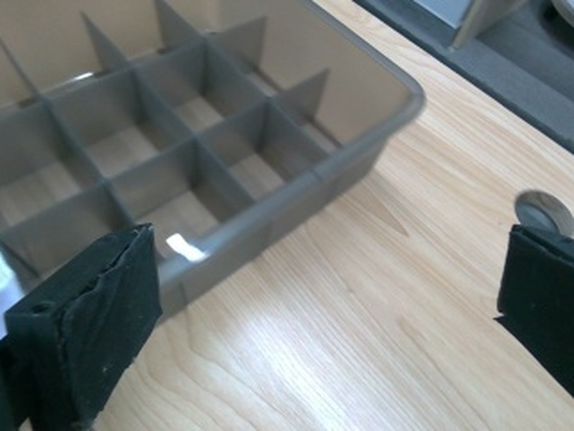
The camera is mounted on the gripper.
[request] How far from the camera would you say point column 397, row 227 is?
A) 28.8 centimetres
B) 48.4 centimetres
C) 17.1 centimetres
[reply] A)
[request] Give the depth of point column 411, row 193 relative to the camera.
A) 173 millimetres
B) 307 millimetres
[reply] B)
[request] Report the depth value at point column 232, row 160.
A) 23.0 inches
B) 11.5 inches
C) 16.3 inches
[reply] B)
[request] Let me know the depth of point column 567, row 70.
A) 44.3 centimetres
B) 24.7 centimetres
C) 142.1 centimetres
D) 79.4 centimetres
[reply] C)
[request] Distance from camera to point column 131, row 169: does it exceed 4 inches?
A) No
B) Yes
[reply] B)
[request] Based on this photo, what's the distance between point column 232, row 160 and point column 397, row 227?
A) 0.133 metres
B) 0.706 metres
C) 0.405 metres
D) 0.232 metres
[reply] A)
